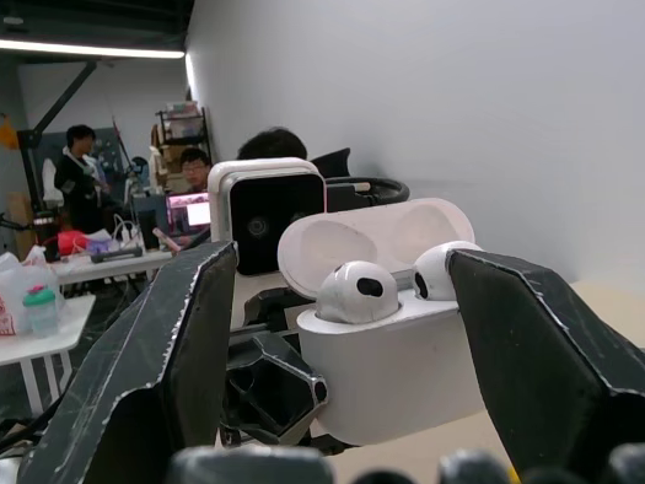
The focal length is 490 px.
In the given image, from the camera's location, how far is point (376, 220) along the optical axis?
169 millimetres

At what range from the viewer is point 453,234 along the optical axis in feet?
0.54

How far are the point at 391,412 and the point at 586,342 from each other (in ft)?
0.20

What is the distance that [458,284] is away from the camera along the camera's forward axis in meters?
0.10

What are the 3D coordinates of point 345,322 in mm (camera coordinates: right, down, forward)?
(6, 20, 122)

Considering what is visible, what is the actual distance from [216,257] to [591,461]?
6.2cm

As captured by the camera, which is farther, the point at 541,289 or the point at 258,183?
the point at 258,183

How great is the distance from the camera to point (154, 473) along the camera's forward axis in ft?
0.20

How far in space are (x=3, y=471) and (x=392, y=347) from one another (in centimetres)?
27.3

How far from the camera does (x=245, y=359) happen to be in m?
0.14

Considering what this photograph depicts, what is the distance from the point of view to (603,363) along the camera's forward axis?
0.06 m

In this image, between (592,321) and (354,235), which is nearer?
(592,321)

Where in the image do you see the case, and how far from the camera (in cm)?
(387, 353), 11.2 cm

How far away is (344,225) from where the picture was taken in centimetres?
17.0

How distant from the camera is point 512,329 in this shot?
7.6 cm

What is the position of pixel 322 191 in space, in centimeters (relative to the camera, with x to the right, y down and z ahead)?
(0.0, -2.2, 21.2)

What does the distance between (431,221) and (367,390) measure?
0.245 feet

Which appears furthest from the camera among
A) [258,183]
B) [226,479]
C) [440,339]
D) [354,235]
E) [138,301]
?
[258,183]
